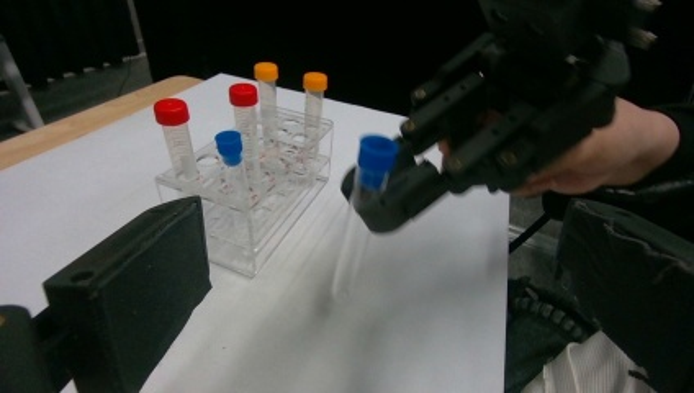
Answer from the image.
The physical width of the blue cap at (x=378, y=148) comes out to 0.015 m.
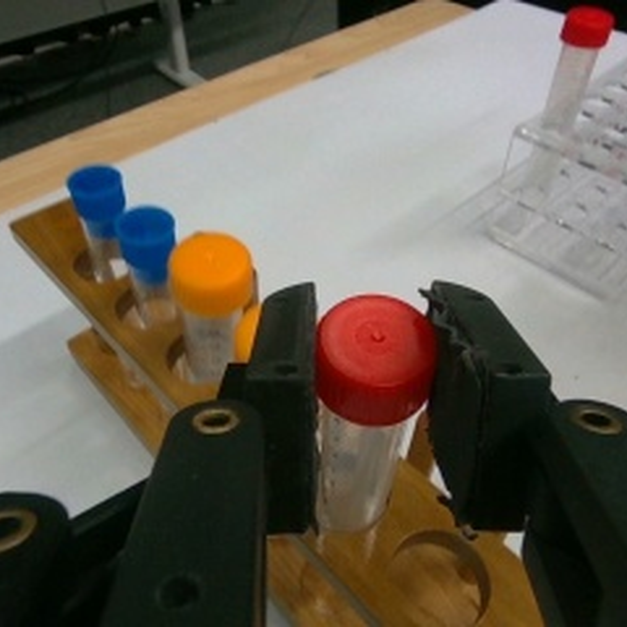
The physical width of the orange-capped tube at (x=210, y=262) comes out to 0.016 m.
